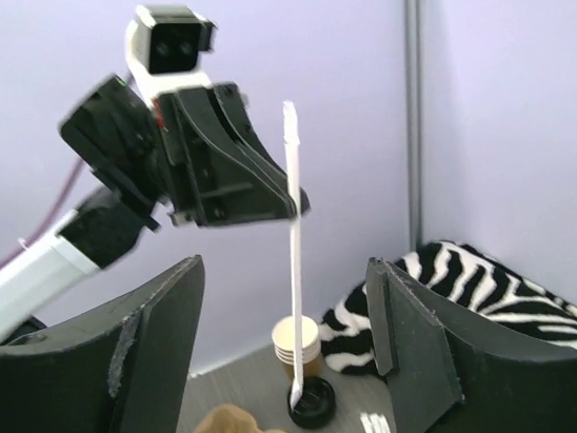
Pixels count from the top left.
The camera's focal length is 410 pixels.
<question>How far away from the viewer does pixel (x=542, y=162) sit (cm)? Format: JSON</question>
<answer>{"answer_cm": 67.0}</answer>
<question>From where this photo was taken, how far away is pixel (x=190, y=335) (cm)? Format: JSON</question>
<answer>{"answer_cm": 13.2}</answer>
<question>What's the length of the vector from pixel (x=233, y=123) to pixel (x=343, y=323) (cm)? Format: JSON</question>
<answer>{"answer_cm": 63.8}</answer>
<question>Can you tell me whether pixel (x=233, y=123) or pixel (x=419, y=357) is closer to the camera? Format: JSON</question>
<answer>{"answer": "pixel (x=419, y=357)"}</answer>
<question>What's nearer the camera in this picture, pixel (x=543, y=197) or pixel (x=343, y=323)? Format: JSON</question>
<answer>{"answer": "pixel (x=543, y=197)"}</answer>
<question>Give me the depth of pixel (x=509, y=228). Answer in cm. Format: JSON</question>
<answer>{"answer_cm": 78.4}</answer>
